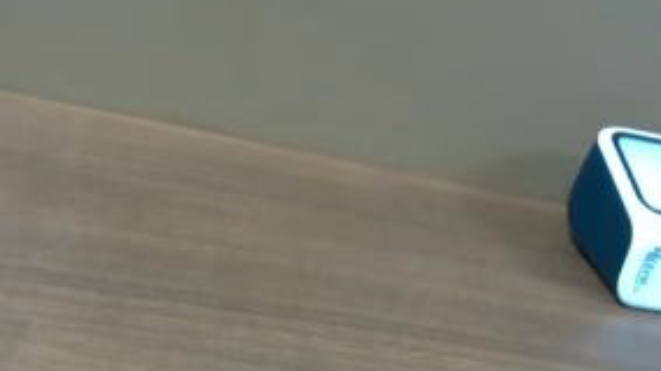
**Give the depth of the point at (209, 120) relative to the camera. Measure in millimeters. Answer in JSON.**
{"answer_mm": 622}

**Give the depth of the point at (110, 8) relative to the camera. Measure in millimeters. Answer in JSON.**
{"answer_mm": 575}

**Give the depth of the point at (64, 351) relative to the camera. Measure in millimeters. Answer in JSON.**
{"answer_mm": 353}

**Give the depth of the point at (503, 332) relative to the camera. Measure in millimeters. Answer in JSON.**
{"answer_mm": 468}

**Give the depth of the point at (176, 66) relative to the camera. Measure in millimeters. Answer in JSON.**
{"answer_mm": 599}

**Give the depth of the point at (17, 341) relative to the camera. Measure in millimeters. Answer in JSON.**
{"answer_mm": 350}

